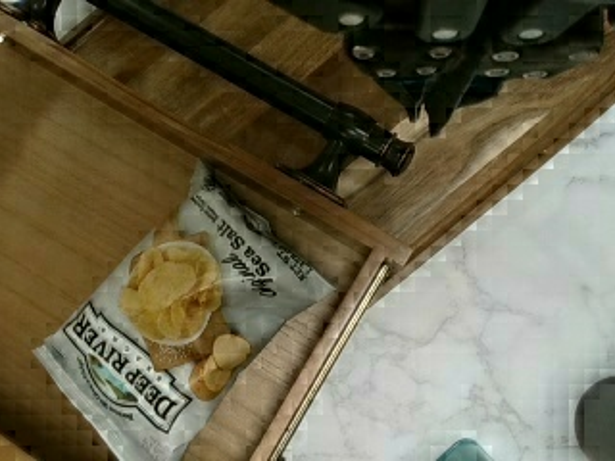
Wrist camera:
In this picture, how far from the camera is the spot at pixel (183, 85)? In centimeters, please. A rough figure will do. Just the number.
45

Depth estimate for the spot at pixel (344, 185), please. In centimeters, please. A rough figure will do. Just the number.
44

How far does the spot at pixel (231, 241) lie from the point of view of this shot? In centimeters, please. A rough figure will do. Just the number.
37

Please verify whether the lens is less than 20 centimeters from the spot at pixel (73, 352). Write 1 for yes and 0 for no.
0

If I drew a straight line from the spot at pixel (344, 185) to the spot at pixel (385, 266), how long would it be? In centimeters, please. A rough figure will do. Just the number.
11

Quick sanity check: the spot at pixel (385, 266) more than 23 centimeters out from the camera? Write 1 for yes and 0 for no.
1

